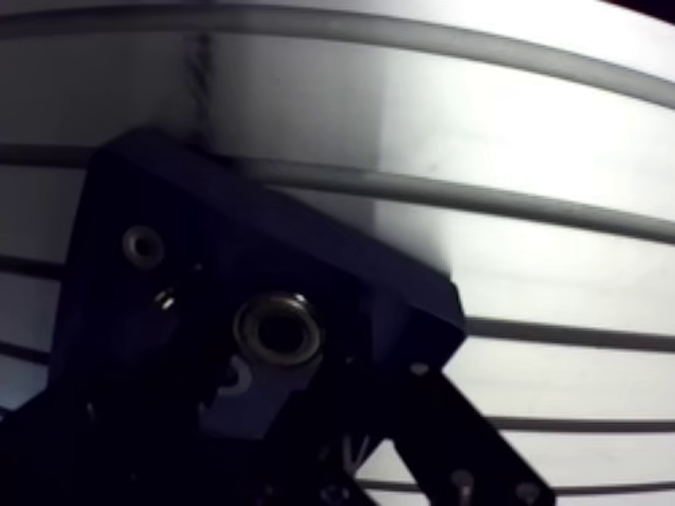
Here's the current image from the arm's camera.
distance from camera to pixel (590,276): 0.174 meters
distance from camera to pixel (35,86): 0.158 meters
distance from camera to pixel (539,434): 0.212 meters
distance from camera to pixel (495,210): 0.171 meters
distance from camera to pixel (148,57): 0.152 meters
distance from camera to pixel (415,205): 0.169 meters
